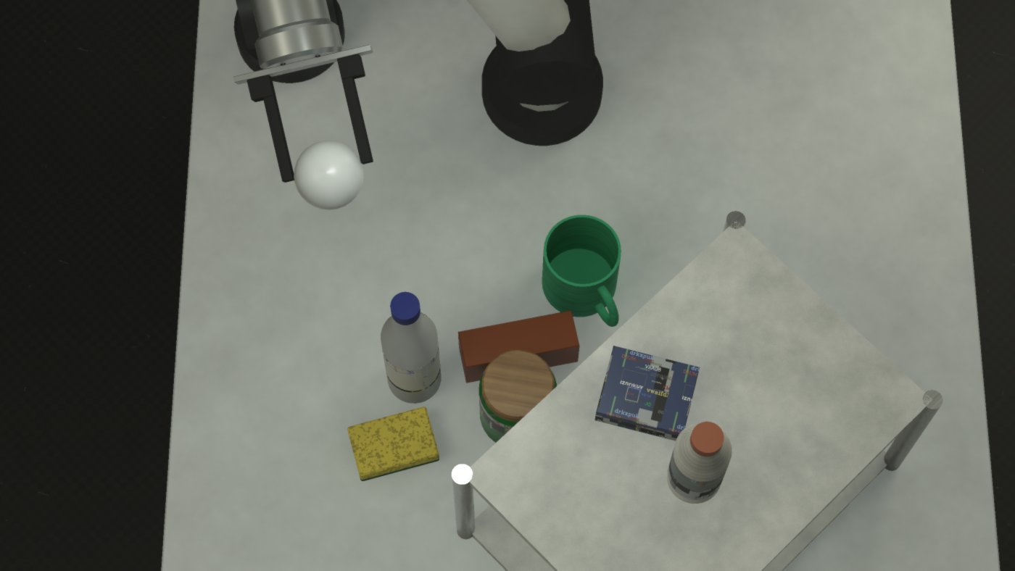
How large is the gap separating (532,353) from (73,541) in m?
1.053

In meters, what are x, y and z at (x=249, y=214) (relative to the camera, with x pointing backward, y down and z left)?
(-2.285, -0.082, 0.298)

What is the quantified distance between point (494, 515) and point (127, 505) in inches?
36.53

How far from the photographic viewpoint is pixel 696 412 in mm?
1964

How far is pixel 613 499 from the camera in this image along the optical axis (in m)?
1.932

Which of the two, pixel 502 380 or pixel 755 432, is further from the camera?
pixel 502 380

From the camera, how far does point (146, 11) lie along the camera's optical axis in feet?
10.460

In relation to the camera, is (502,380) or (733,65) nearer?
(502,380)

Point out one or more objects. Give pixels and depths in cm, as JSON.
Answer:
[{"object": "ball", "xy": [328, 174], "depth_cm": 187.2}, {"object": "bottle", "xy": [410, 351], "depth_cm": 205.9}]

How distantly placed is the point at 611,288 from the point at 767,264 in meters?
0.238

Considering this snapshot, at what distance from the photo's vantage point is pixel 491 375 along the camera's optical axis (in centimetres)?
209.9

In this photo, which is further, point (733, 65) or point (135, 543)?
point (135, 543)

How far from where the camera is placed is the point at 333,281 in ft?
7.398

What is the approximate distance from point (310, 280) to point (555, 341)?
0.297m

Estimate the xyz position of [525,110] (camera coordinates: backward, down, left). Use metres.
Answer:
(-2.294, -0.203, -0.021)

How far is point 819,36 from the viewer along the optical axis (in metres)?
2.370

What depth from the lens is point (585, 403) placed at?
1.968 meters

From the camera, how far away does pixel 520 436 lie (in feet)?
6.414
